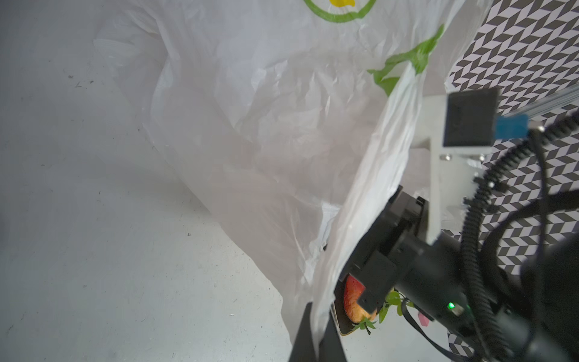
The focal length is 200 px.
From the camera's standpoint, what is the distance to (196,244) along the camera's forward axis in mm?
254

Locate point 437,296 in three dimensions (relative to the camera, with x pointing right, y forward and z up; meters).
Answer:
(0.090, 0.142, -0.066)

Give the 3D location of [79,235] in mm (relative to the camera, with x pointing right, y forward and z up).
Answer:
(-218, 194, -36)

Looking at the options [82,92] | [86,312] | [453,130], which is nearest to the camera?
[453,130]

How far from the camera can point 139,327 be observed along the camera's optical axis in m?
0.205

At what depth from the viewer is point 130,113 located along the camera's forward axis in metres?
0.240

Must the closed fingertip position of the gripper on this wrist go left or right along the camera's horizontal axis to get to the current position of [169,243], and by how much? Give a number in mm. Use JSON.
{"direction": "left", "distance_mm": 160}

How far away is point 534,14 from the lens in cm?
44.5

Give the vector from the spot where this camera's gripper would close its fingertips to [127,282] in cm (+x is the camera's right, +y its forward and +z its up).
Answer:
(-18.4, 11.2, -3.2)

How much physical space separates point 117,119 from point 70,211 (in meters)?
0.102

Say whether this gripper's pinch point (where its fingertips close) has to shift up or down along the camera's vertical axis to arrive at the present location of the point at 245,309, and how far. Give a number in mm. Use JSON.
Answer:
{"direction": "down", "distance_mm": 93}

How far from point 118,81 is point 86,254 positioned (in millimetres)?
183

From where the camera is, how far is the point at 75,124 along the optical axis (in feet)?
0.689

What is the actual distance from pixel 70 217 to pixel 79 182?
0.107 feet

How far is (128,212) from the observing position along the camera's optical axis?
22.0 cm

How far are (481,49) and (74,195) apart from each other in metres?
0.822

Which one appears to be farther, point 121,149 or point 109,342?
point 121,149

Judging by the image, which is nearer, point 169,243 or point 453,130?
point 453,130

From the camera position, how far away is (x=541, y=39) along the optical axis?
0.487m

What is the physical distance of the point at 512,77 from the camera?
22.76 inches

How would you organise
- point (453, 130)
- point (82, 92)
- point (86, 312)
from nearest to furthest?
point (453, 130) < point (86, 312) < point (82, 92)

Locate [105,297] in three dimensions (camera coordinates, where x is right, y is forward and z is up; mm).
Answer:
(-195, 194, -91)

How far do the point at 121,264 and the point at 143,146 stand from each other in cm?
12.5

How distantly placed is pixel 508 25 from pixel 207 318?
2.634 ft

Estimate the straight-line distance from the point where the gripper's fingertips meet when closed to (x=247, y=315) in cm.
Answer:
22.0

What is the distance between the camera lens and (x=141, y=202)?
0.228 meters
